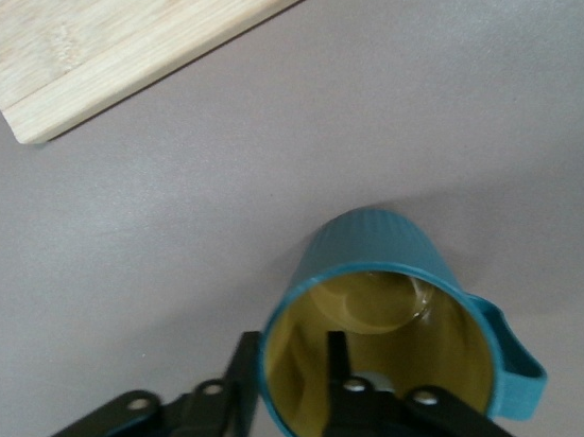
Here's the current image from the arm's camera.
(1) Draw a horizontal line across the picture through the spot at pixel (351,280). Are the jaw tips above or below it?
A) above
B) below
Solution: B
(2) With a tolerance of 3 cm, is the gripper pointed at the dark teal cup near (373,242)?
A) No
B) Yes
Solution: A
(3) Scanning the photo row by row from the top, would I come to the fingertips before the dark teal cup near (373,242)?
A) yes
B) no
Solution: B
